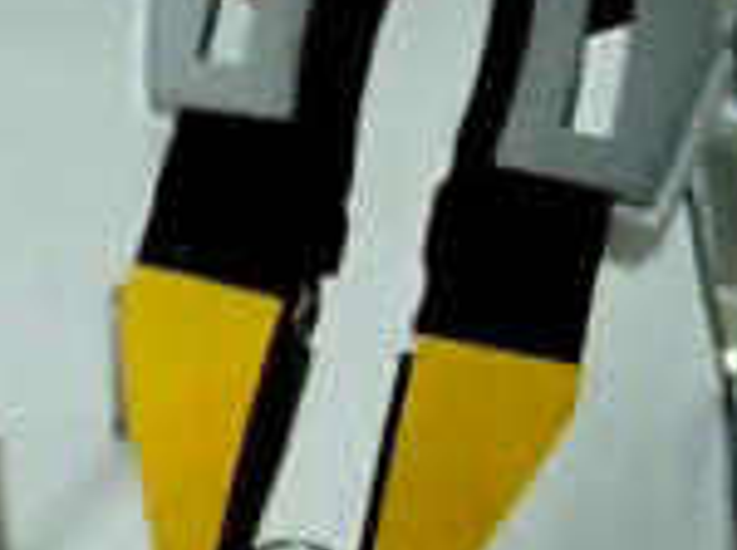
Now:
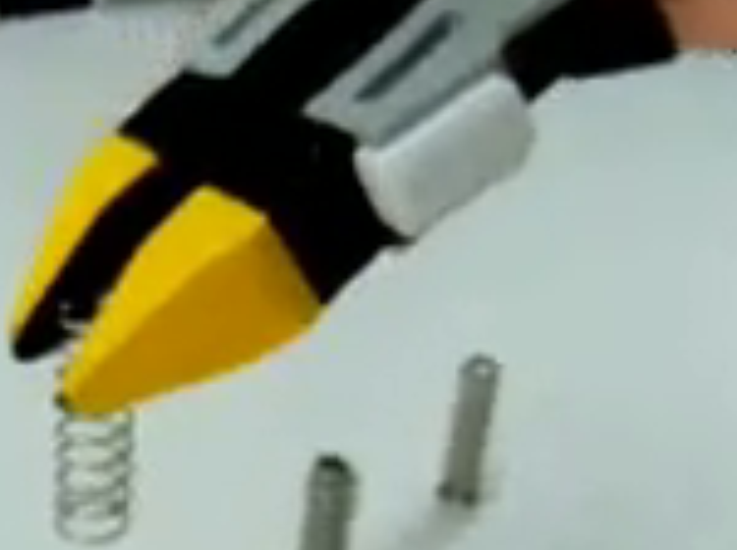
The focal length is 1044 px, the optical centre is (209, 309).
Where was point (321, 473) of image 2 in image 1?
out of view
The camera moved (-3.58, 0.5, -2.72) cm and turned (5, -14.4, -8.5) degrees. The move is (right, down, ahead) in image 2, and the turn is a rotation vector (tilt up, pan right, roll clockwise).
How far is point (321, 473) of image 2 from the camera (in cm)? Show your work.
Match in image 1: out of view, so can't triangulate
Depth ≈ 30.2 cm
